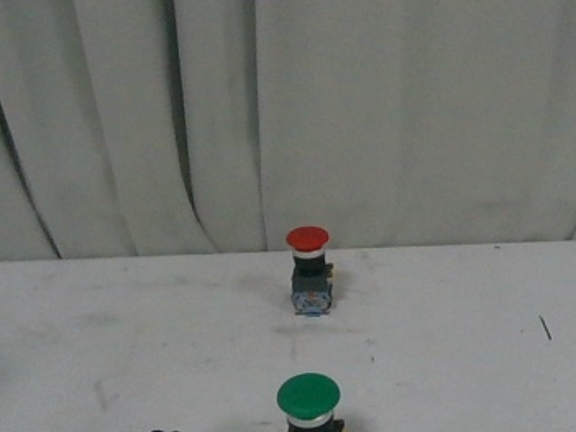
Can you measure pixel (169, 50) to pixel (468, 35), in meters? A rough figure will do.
They're about 0.27 m apart.

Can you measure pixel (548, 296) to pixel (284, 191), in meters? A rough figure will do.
They're about 0.28 m apart.

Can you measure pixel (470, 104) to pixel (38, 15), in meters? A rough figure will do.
They're about 0.39 m apart.

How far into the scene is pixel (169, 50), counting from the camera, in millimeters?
I'd estimate 617 mm.

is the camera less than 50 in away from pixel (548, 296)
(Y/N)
Y

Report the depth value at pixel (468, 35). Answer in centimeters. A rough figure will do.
Looks like 59 cm.

